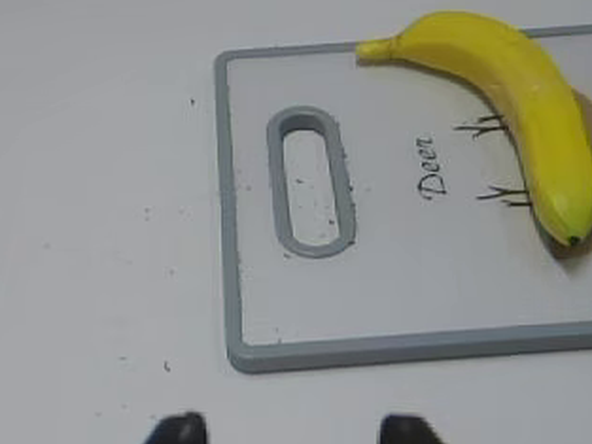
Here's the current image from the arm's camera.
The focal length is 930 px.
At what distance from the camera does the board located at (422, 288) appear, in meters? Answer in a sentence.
Relative to the camera, the board located at (422, 288) sits at a depth of 0.432 m.

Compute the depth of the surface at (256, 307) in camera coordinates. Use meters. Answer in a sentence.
From the viewpoint of this photo, the surface at (256, 307) is 0.425 m away.

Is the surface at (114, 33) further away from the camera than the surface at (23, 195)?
yes

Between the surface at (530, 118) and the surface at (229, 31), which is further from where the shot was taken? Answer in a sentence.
Between the surface at (530, 118) and the surface at (229, 31), the one that lies farther from the camera is the surface at (229, 31).

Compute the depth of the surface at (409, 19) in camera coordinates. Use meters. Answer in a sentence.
The surface at (409, 19) is at a depth of 0.580 m.

